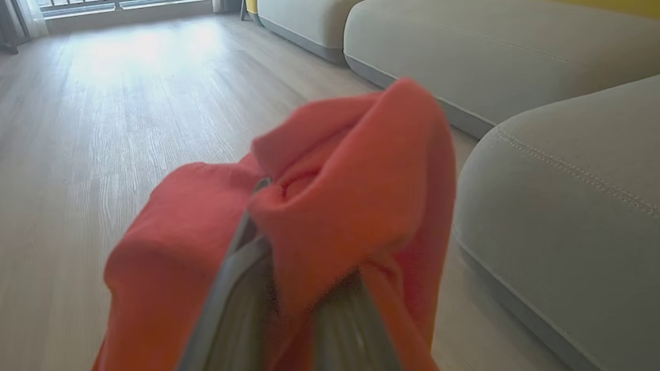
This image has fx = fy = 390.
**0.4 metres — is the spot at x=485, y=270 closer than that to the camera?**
nope

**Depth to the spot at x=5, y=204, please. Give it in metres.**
roughly 1.06 metres

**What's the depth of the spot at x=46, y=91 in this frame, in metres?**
roughly 1.83 metres

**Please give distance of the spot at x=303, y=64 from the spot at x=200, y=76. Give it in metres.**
roughly 0.54 metres

